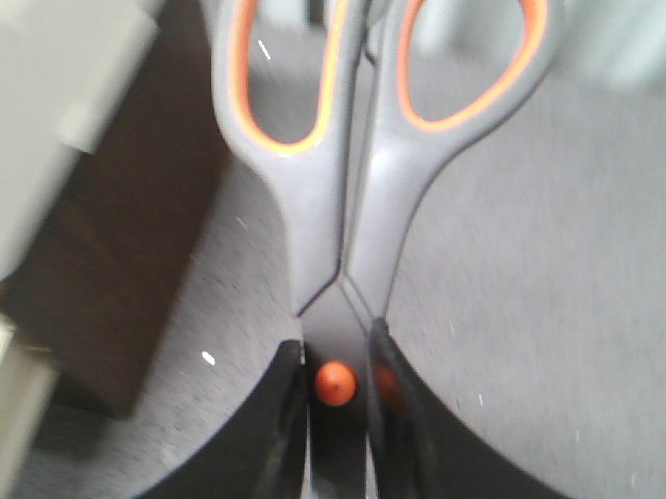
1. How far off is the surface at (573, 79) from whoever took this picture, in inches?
24.2 in.
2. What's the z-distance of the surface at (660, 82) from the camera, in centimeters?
59.0 cm.
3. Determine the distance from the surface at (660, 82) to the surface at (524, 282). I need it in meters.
0.318 m.
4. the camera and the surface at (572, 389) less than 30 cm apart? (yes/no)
No.
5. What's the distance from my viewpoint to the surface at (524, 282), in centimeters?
47.2 cm.
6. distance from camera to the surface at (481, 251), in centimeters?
48.5 cm.
